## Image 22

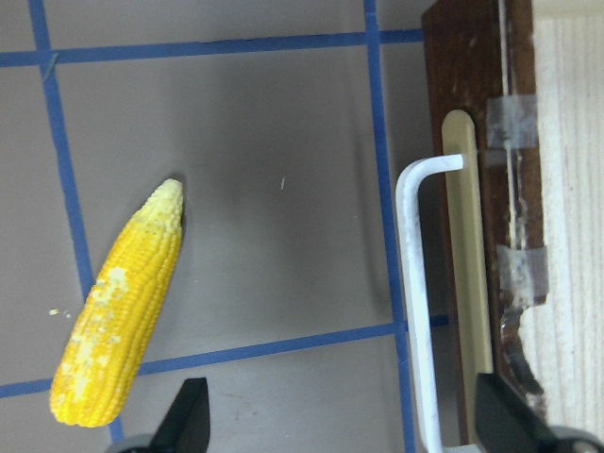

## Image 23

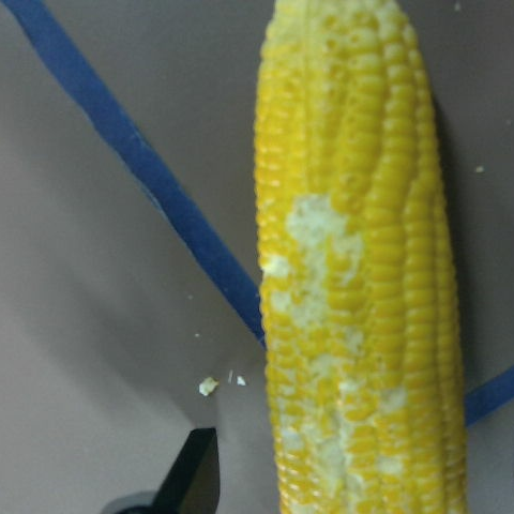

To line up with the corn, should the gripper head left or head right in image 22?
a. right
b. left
b
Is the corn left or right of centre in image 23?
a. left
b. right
b
